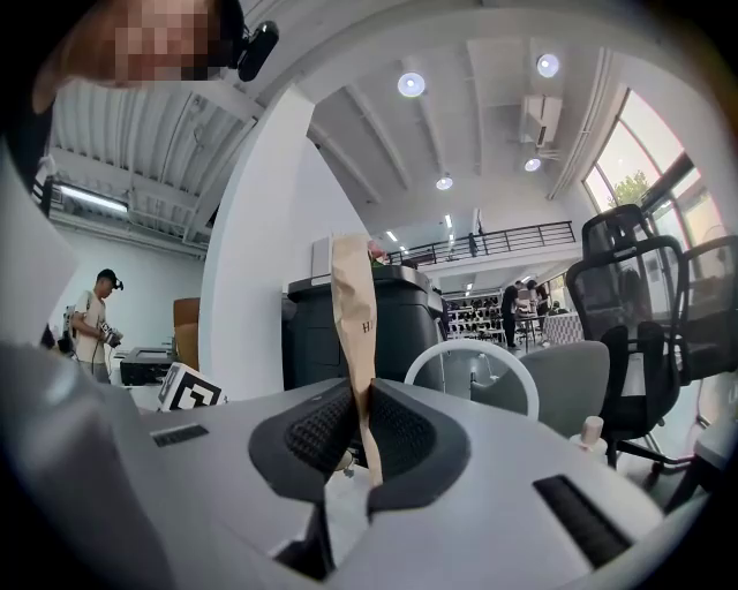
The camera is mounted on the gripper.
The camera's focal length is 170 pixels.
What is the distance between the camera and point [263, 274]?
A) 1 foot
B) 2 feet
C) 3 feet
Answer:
B
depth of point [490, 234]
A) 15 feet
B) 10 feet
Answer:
A
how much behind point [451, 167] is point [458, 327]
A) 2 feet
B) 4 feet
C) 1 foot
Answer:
B
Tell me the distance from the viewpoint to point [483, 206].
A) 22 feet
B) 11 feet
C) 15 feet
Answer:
C
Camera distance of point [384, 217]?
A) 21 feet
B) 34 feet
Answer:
A
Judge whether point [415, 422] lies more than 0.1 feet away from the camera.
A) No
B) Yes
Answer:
B
